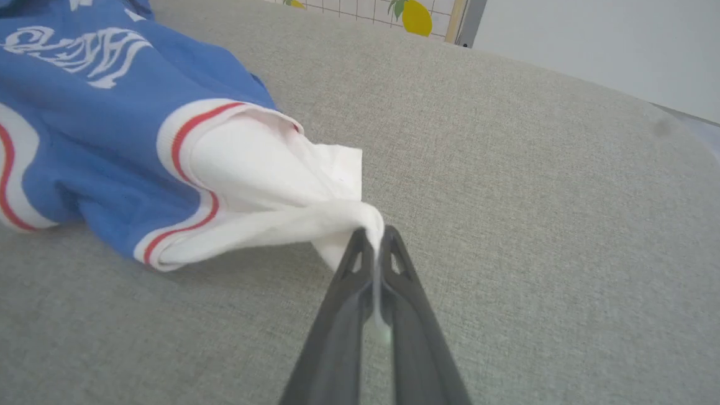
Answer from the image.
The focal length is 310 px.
what depth is the surface at [583, 37] at
Use centimetres.
Answer: 82.2 centimetres
Please report the distance between the lens and the surface at [703, 199]. Use centimetres.
Answer: 21.2 centimetres
How far does the camera sit from the surface at [545, 227] (centimetres)?
Answer: 17.6 centimetres
what is distance of the surface at [334, 82] to the camera
Use centimetres.
Answer: 25.2 centimetres
How do the surface at [558, 220] and the surface at [553, 87] compare, which is closer to the camera?
Answer: the surface at [558, 220]
Find the depth of the surface at [118, 287]. Use centimetres.
Answer: 13.7 centimetres
Next, the distance between the surface at [334, 82] and the surface at [558, 220]. Use centimetres.
Answer: 19.1 centimetres
